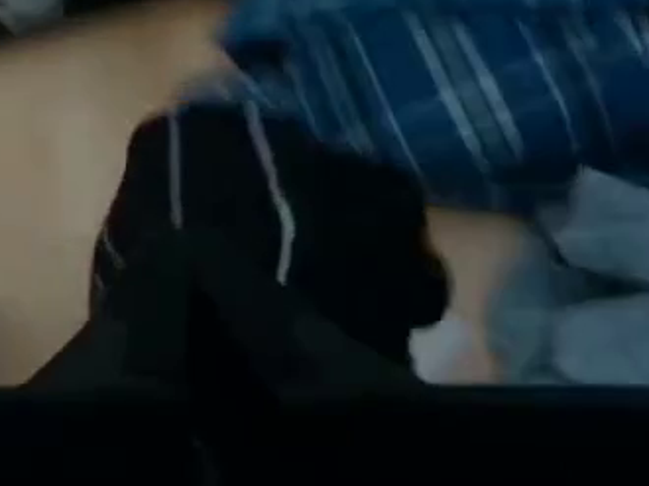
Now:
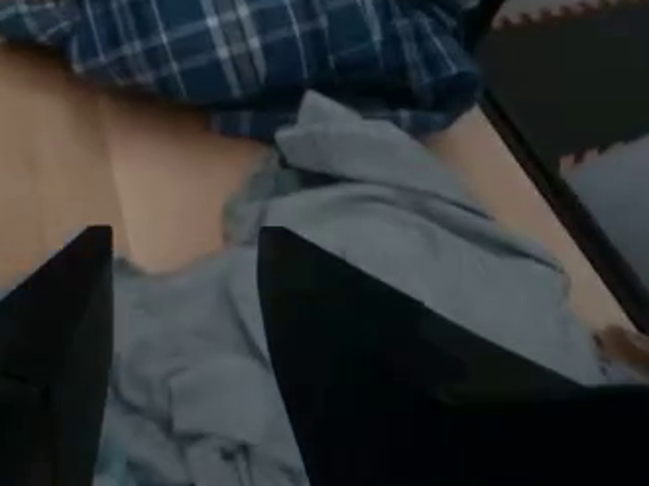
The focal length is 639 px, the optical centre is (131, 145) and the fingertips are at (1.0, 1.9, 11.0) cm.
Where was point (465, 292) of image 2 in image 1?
out of view
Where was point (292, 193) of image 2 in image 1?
[579, 305]
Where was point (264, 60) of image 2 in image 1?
[520, 136]
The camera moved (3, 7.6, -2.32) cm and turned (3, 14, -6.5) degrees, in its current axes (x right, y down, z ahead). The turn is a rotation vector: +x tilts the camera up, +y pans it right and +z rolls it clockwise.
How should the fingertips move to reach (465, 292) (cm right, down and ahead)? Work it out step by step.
In image 1: out of view, so can't triangulate
Estimated depth ≈ 26.3 cm
Right of the camera ≈ 13.9 cm
Down from the camera ≈ 6.1 cm
Offset = (right, down, depth) − fingertips = (13.9, 6.1, 26.3) − (1.0, 1.9, 11.0) = (12.9, 4.2, 15.3) cm
Between the fingers? no
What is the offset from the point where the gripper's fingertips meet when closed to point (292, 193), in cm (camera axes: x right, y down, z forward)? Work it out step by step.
In image 1: (579, 305)
Lens distortion: small
Without the rotation = (579, 305) rotated by (-3, -14, 6.5) degrees = (362, 356)
Disparity in y = 356 − 193 = 163 px
Pixels from centre = 356 − 145 = 211 px
Depth = (focal length × move down − pixels from centre × move ahead) / disparity = (639 × 7.6 − 211 × (-2.32)) / 163 = (4856.4 − (-489.52)) / 163 = 5345.92 / 163 = 32.8 cm
Right of the camera = (x − centre x) × depth / focal length = (292 − 131) × 32.8 / 639 = 8.3 cm
Down from the camera = (y − centre y) × depth / focal length = (193 − 145) × 32.8 / 639 = 2.5 cm
Offset = (right, down, depth) − fingertips = (8.3, 2.5, 32.8) − (1.0, 1.9, 11.0) = (7.3, 0.6, 21.8) cm
Between the fingers? no
